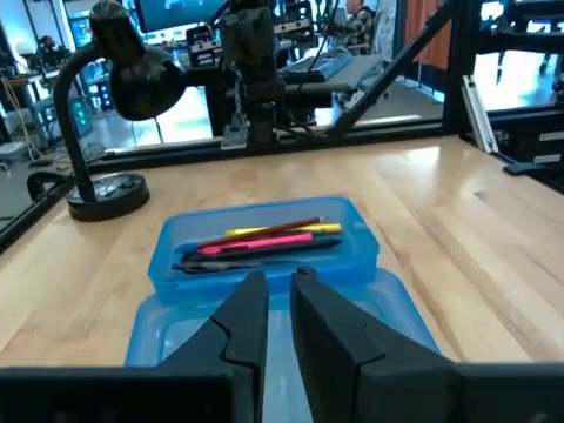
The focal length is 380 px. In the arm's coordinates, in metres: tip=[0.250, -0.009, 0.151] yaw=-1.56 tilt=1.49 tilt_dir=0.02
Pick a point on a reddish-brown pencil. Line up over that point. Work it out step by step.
Reddish-brown pencil: at (294, 225)
Spot straight below the gripper: below the picture
Offset right in the picture ≈ 0.038 m
Offset up in the picture ≈ 0.306 m
Picture right, in the arm's axes = (cos(yaw), sin(yaw)) = (cos(-1.56), sin(-1.56)) = (0.011, -1.000)
Picture up, in the arm's axes = (-sin(yaw), cos(yaw)) = (1.000, 0.011)
Move = offset right × picture right + offset up × picture up = 0.038 × (0.011, -1.000) + 0.306 × (1.000, 0.011) = (0.306, -0.035) m
Goal = tip + move = (0.250, -0.009) + (0.306, -0.035) = (0.556, -0.044) m
Distance to move = √(0.306² + (-0.035)²) = 0.308 m
Lined up already (within 0.02 m)? 0.308 ≥ 0.02, so no
